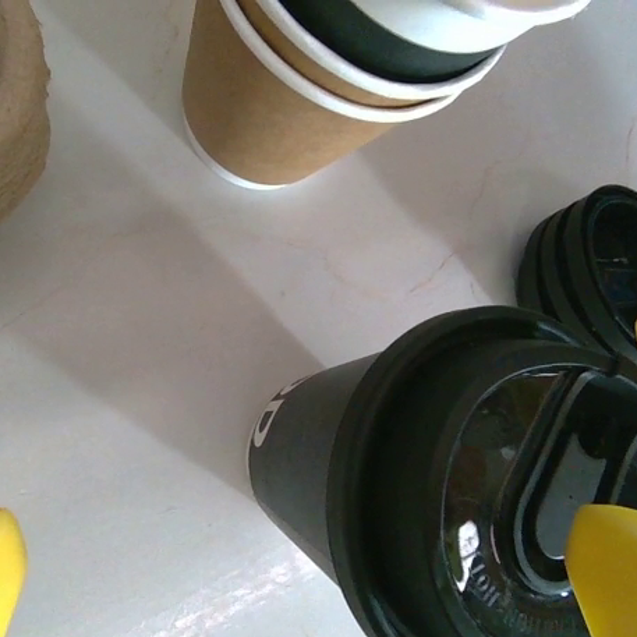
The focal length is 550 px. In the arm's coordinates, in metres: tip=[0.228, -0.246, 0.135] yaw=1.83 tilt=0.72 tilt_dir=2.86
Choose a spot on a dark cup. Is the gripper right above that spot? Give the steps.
Dark cup: at (428, 467)
Spot straight below the gripper: (162, 475)
Offset right in the image ≈ 0.027 m
Offset up in the image ≈ 0.011 m
Image right, in the arm's axes = (cos(yaw), sin(yaw)) = (cos(1.83), sin(1.83)) = (-0.256, 0.967)
Image up, in the arm's axes = (-sin(yaw), cos(yaw)) = (-0.967, -0.256)
Move = offset right × image right + offset up × image up = 0.027 × (-0.256, 0.967) + 0.011 × (-0.967, -0.256) = (-0.018, 0.023) m
New position = tip + move = (0.228, -0.246) + (-0.018, 0.023) = (0.210, -0.223) m
Distance to move = √((-0.018)² + 0.023²) = 0.029 m
Lined up (within 0.02 m)? 0.029 ≥ 0.02, so no
